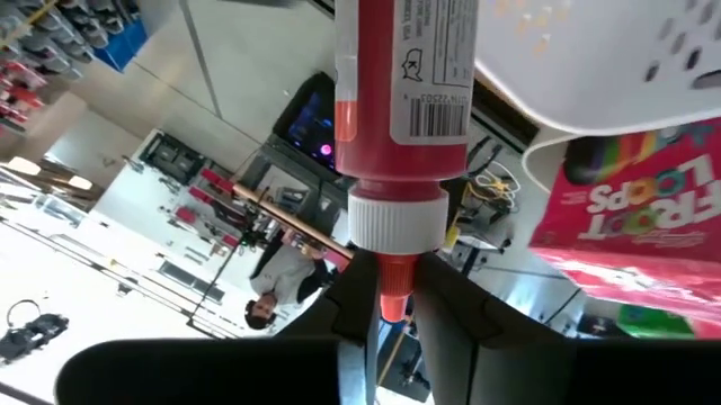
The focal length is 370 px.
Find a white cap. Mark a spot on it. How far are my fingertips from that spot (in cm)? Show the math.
Where the fingertips would meet: pixel (397, 269), depth ~ 11.0 cm
White cap: pixel (397, 226), depth ~ 8.2 cm
Ahead = object depth - fingertip depth = 8.2 - 11.0 = -2.8 cm
Right of the fingertips ~ -0.3 cm
Down from the fingertips ~ -1.4 cm
Straight-line distance = sqrt(ahead**2 + right**2 + down**2) = sqrt((-2.8)**2 + (-0.3)**2 + (-1.4)**2) = 3.1 cm
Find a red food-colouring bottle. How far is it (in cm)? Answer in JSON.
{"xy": [407, 38], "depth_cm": 6.9}
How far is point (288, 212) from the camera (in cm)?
266.2
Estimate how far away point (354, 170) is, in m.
0.080
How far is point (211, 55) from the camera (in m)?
2.830
